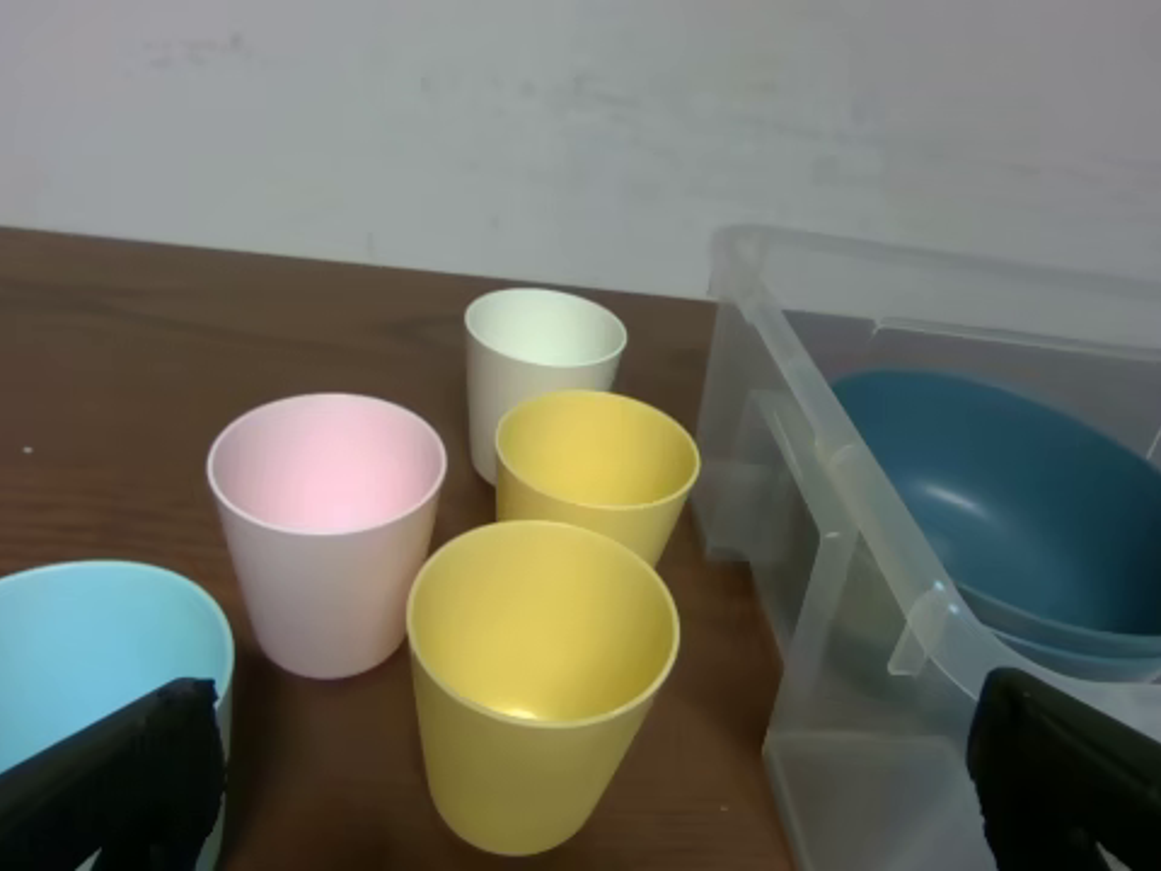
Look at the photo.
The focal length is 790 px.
<question>If this photo were flipped upside down, would the white cup at pixel (545, 337) appear below the pink cup at pixel (325, 470)?</question>
<answer>Yes.</answer>
<question>For a loop over y counting down from height-1 in top-left-origin pixel coordinates, which is reached first, the blue cup at pixel (61, 639) or the pink cup at pixel (325, 470)?</question>
<answer>The blue cup.</answer>
<question>One person says the blue cup at pixel (61, 639) is left of the white cup at pixel (545, 337) in the camera view; another says right. Which word did the correct person use: left or right?</question>
<answer>Left.</answer>
<question>If y grows downward from the top of the photo, does the blue cup at pixel (61, 639) have a bigger y than the white cup at pixel (545, 337)?</question>
<answer>Yes.</answer>
<question>From the camera's view, can you rule out the pink cup at pixel (325, 470) being to the right of the white cup at pixel (545, 337)?</question>
<answer>Yes.</answer>
<question>If the arm picks up the pink cup at pixel (325, 470) and sets it down on the blue cup at pixel (61, 639), is its sideways motion in the image leftward?</question>
<answer>Yes.</answer>
